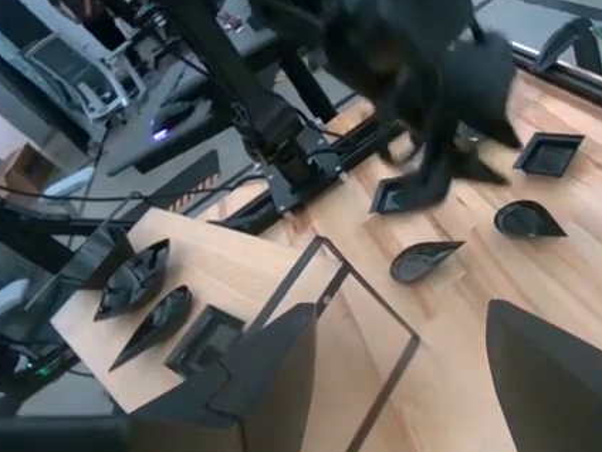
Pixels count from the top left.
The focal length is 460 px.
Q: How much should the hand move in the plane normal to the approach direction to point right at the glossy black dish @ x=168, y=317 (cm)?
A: 18.9 centimetres to the left / 15.8 centimetres down.
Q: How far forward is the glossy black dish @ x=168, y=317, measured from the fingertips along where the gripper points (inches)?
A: About 10.9 inches.
